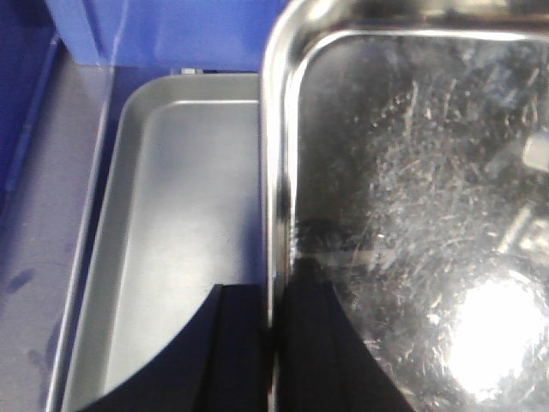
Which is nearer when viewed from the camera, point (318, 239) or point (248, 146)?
point (318, 239)

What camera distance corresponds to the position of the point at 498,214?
142mm

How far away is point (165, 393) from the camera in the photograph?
0.213ft

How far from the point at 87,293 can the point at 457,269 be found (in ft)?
0.530

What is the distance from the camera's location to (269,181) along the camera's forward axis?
0.414 feet

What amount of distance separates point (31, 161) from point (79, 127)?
0.031m

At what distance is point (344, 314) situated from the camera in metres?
0.090

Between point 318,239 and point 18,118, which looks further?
point 18,118

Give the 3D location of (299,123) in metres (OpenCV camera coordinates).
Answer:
(0.012, -0.022, 0.142)

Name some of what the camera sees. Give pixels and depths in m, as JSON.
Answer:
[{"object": "held silver tray", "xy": [412, 215], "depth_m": 0.141}]

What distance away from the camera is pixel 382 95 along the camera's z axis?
0.464 ft

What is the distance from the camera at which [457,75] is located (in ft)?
0.471

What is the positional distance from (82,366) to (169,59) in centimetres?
17.5

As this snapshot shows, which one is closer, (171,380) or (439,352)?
(171,380)

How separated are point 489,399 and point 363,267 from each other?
2.14 inches

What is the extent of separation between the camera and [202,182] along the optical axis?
248 mm

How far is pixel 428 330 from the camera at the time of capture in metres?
0.135

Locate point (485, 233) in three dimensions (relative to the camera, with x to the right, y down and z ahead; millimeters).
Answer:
(72, 15, 141)
